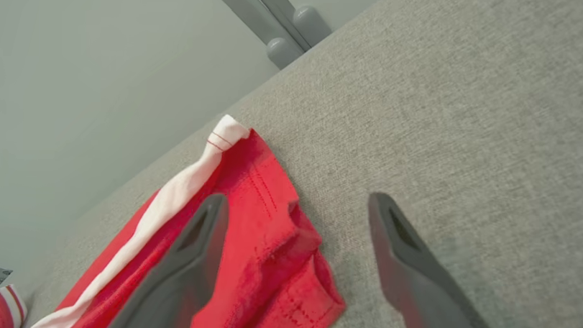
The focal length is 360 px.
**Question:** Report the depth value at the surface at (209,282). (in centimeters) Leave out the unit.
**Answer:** 8.7

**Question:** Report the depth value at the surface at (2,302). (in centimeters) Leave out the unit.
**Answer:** 30.3

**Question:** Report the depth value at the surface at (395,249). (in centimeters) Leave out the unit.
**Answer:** 8.4

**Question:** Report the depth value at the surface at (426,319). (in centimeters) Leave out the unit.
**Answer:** 6.8

